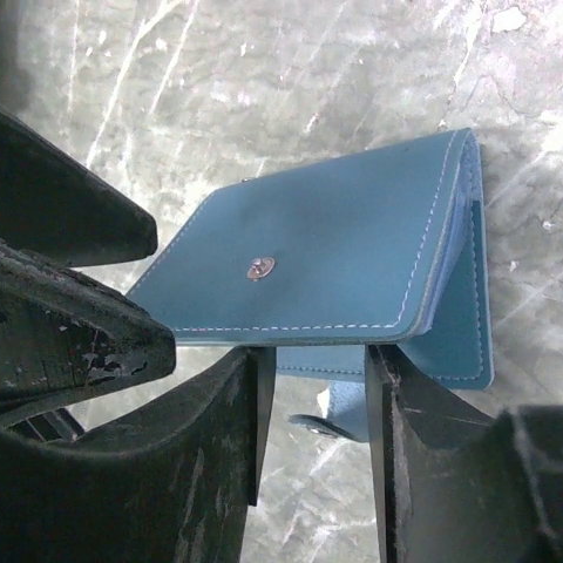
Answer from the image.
Q1. How broad is the blue cover?
(A) 16.8 cm
(B) 10.7 cm
A1. (B)

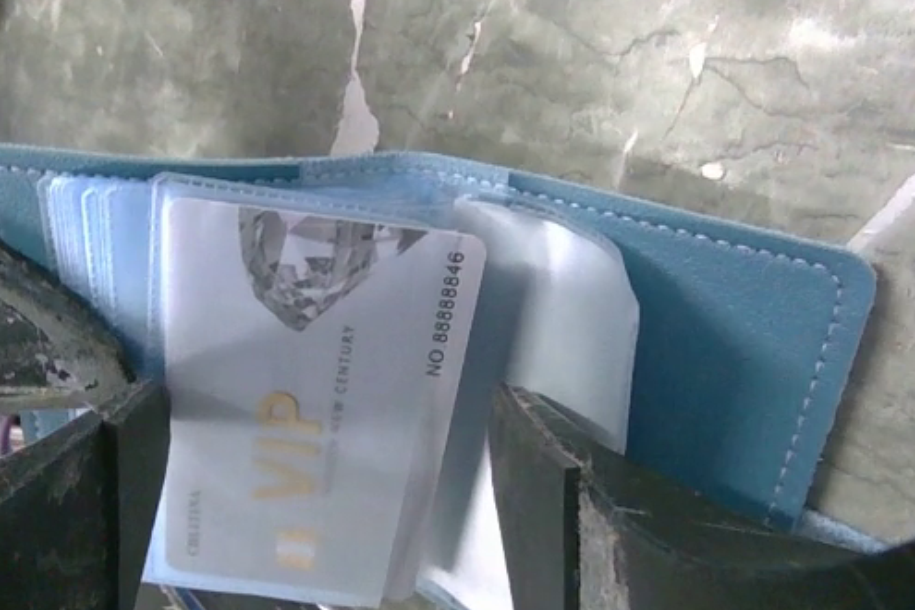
Q2. How broad is the VIP credit card?
(A) 5.1 cm
(B) 9.0 cm
A2. (A)

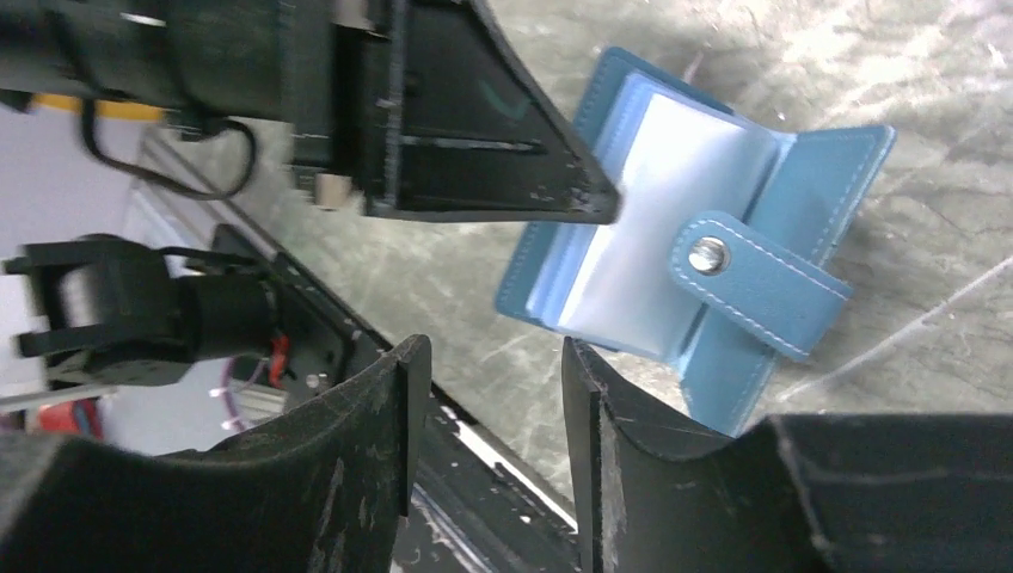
Q3. How broad is the silver snap stud near [708, 251]?
A3. 1.1 cm.

